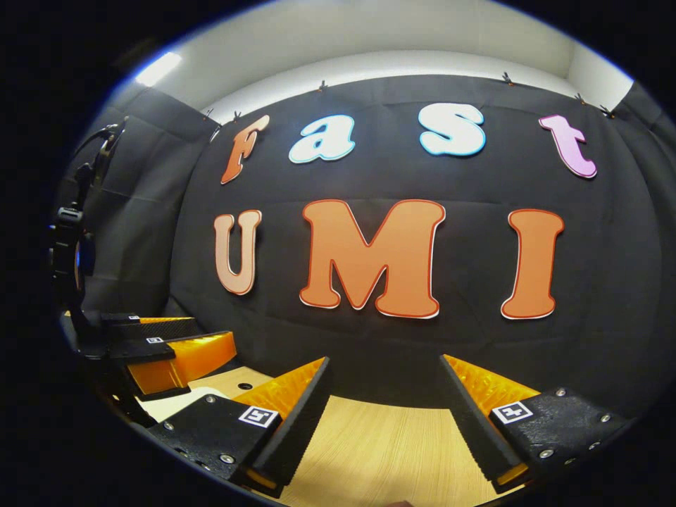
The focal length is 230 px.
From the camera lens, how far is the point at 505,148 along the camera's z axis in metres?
0.375

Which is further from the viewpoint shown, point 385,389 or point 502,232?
point 385,389

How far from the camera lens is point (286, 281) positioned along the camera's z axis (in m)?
0.579

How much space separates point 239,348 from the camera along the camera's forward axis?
26.60 inches

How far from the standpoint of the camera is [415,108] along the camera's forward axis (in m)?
0.481

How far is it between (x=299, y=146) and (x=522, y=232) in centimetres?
68.1

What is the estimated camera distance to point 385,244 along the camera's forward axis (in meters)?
0.475

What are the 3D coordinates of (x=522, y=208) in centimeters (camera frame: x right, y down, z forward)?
(40.1, -12.2, 36.5)

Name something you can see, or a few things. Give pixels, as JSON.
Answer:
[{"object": "suitcase", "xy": [167, 405]}, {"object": "table", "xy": [378, 451]}]

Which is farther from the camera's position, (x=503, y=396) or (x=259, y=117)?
(x=259, y=117)

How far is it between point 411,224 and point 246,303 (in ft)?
1.771

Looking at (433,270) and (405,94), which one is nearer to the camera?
(433,270)

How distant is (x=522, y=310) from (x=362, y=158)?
57.5 centimetres

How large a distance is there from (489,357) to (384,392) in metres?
0.303

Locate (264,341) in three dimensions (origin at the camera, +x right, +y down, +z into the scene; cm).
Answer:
(-24.1, 30.5, 62.8)

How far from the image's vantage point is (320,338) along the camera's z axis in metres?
0.545

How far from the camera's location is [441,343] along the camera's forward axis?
42.9cm

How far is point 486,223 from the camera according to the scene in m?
0.399
